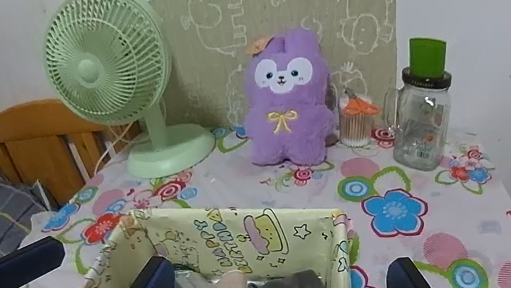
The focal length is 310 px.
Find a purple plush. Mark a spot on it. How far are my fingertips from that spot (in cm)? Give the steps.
Where the fingertips would meet: at (282, 264), depth ≈ 12.9 cm
Purple plush: at (289, 121), depth ≈ 45.5 cm
Forward = object depth - fingertip depth = 45.5 - 12.9 = 32.6 cm
Right of the fingertips ≈ 1.3 cm
Down from the fingertips ≈ -11.9 cm
Total distance = √(forward² + right² + down²) = √(32.6² + 1.3² + (-11.9)²) = 34.7 cm
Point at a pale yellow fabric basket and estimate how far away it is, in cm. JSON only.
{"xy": [269, 243], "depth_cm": 26.0}
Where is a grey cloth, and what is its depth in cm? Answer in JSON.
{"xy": [303, 285], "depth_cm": 25.0}
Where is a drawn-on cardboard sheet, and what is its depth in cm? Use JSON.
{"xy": [210, 26], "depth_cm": 52.6}
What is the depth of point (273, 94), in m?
0.459
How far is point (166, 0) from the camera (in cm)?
50.6
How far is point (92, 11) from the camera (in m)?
0.317
